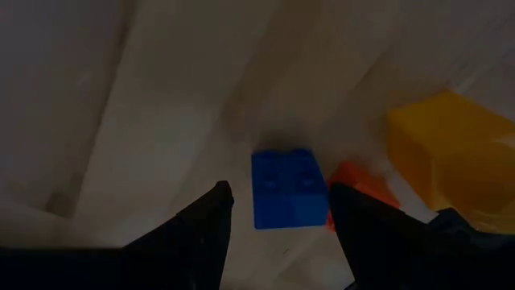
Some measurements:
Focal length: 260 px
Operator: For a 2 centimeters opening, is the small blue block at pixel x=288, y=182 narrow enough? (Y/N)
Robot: N
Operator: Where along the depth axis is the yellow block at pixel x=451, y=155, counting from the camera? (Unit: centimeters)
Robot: 9.2 centimeters
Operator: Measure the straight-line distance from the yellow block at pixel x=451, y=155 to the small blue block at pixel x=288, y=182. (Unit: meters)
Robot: 0.060 meters
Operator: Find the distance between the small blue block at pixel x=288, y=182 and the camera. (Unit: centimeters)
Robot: 11.1 centimeters
